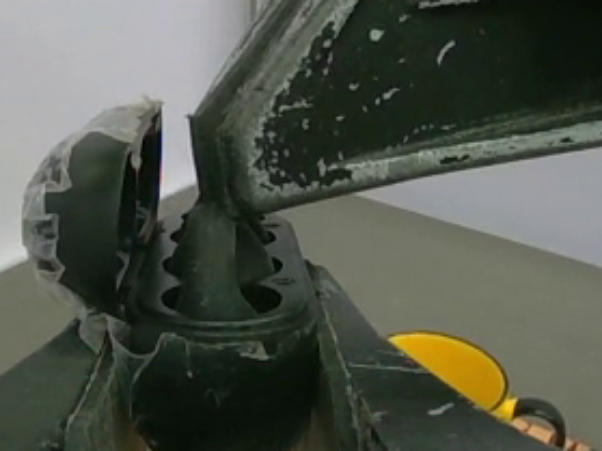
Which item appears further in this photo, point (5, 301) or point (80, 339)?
point (5, 301)

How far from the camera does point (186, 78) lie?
97.8 centimetres

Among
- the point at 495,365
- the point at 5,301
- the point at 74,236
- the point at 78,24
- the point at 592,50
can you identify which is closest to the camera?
the point at 74,236

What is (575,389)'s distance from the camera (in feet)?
2.129

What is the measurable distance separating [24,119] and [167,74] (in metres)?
0.198

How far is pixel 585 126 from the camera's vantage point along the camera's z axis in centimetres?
12.7

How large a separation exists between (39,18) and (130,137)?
75.5cm

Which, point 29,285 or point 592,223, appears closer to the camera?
point 29,285

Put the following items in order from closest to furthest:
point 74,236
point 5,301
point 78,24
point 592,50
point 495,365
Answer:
point 74,236 → point 592,50 → point 495,365 → point 5,301 → point 78,24

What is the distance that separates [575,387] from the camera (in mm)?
652

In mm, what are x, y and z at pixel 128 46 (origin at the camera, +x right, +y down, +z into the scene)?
(-188, -194, 892)

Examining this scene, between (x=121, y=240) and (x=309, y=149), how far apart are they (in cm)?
2.6

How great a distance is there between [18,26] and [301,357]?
0.752 metres

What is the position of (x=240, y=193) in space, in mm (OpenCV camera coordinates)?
(-8, -4, 107)

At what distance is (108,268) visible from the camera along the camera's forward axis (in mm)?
96

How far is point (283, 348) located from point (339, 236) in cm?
77.4

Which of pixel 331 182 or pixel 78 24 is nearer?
pixel 331 182

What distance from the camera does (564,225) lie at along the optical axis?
0.895 m

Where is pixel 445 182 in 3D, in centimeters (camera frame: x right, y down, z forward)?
(15.8, -4.9, 95.9)

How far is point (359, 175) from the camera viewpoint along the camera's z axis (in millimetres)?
112

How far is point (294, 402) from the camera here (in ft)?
0.339

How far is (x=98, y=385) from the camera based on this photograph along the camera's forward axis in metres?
0.092

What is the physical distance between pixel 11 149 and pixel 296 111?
0.759m
